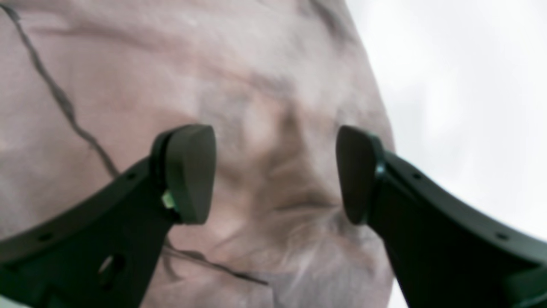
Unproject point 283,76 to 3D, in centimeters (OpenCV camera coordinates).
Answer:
(0.7, -5.0, 15.1)

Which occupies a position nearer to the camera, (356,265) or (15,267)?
(15,267)

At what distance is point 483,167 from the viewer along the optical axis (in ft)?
0.529

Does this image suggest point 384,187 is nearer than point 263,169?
Yes

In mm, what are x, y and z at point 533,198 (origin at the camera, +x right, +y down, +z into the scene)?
(181, 31, 160)

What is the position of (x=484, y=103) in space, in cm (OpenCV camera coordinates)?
(14.8, -3.6, 16.3)

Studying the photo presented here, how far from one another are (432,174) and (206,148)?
0.500ft

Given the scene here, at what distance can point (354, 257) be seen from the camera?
157 mm

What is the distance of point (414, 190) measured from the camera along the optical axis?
0.067 metres

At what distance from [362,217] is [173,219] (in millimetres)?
73

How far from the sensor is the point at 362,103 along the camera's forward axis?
162 millimetres

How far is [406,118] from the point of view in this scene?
0.534ft

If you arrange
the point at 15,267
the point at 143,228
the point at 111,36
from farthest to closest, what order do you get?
the point at 111,36
the point at 143,228
the point at 15,267

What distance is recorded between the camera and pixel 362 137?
88mm

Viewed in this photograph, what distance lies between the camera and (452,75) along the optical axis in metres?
0.163

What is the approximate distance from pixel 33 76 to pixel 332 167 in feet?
0.627

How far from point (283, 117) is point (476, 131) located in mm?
135

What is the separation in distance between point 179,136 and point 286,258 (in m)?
0.109

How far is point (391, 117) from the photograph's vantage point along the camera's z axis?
0.163 meters

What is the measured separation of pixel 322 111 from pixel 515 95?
139 millimetres

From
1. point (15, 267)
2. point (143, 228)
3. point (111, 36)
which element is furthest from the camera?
point (111, 36)

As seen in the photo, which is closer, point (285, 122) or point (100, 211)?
point (100, 211)

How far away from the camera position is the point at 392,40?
164 millimetres
